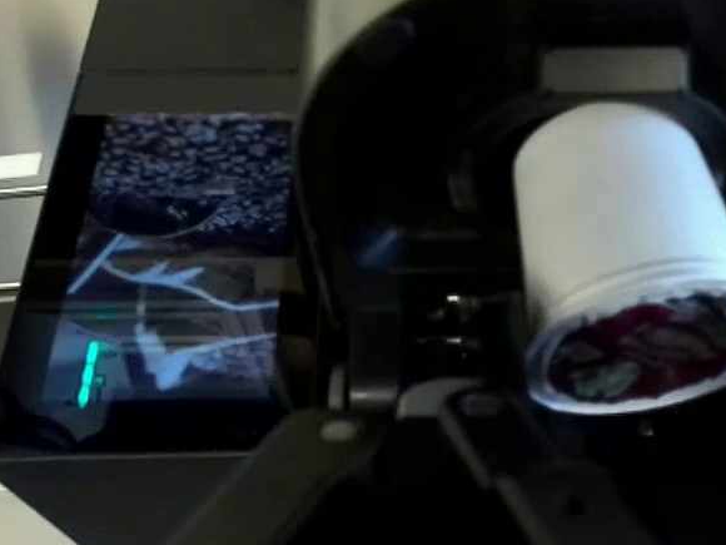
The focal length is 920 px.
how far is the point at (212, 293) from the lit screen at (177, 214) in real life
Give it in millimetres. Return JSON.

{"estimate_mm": 29}

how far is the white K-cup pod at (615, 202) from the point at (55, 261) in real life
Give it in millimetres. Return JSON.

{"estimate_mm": 171}

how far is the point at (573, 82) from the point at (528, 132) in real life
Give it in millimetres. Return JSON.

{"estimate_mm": 13}

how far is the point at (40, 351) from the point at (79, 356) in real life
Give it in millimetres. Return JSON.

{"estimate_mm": 10}

